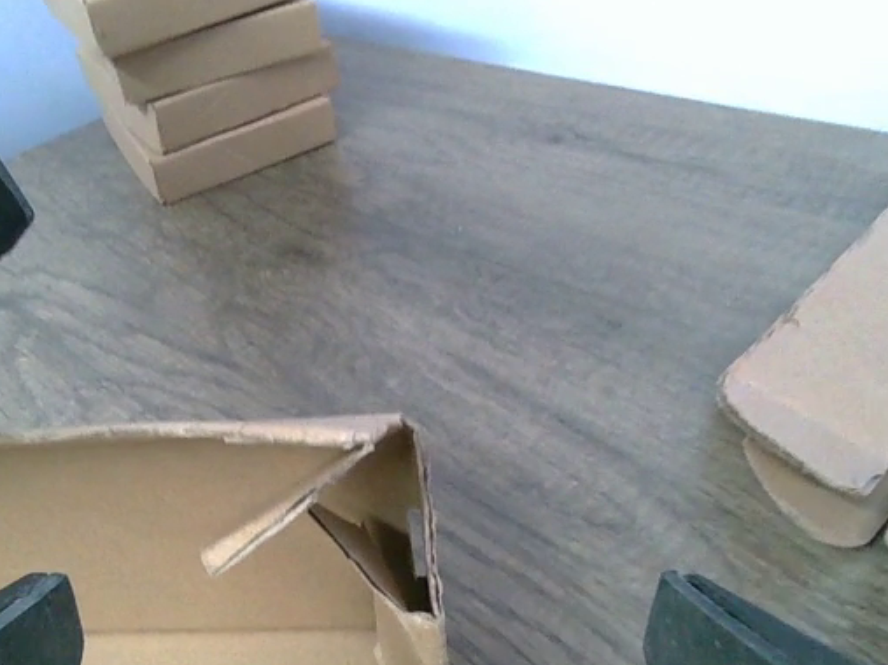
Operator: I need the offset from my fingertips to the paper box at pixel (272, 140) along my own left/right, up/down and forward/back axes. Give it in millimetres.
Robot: left: 62, then up: 15, then forward: 420
